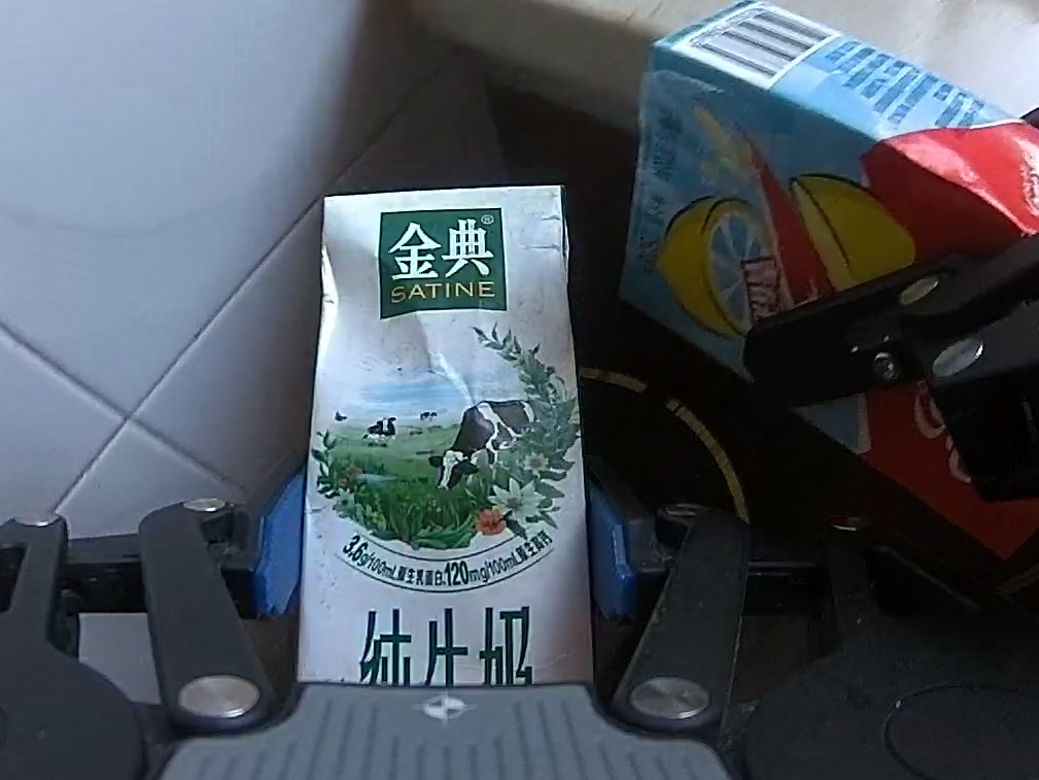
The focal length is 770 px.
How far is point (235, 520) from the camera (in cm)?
10.9
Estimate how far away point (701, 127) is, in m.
0.126
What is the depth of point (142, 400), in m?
0.304
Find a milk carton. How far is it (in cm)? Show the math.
Position in the image: (444, 488)
Endpoints: (312, 442), (579, 434)
Span in pixels = sqrt((579 - 312)^2 + (442 - 434)^2) = 267 px
True span: about 4.9 cm
Depth = focal length * true span / span in pixels = 770 * 4.9 / 267 = 14.1 cm
